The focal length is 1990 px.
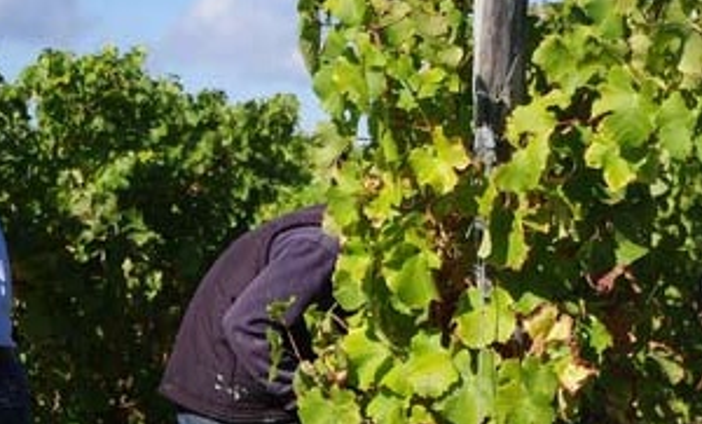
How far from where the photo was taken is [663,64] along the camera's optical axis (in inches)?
141

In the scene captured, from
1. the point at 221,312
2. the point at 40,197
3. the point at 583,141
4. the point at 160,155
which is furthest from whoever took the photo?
the point at 160,155

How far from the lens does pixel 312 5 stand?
12.5 feet

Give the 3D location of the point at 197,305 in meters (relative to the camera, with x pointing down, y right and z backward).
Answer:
(0.22, -0.36, -4.63)

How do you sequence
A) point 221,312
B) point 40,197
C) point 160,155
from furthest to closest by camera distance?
point 160,155
point 40,197
point 221,312

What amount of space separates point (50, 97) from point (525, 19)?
4.68 metres

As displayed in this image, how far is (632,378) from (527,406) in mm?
398

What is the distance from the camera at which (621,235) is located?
353cm

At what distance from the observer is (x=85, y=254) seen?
21.4 feet

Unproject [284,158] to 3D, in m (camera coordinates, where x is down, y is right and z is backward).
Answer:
(-0.24, -0.30, -9.06)

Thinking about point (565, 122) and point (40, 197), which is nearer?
point (565, 122)

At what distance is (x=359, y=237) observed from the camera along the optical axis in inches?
144

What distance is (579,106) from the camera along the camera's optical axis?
3.55 meters

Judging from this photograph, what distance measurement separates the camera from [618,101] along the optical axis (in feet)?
11.1

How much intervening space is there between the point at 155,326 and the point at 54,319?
77cm

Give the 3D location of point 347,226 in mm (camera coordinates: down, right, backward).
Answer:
(26, -6, -3662)

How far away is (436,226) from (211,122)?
483 cm

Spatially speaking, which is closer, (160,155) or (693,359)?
(693,359)

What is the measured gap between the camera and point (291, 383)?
14.4 ft

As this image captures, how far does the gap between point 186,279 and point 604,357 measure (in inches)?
140

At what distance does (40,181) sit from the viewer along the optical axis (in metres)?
6.22

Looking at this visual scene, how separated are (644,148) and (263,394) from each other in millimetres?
1372
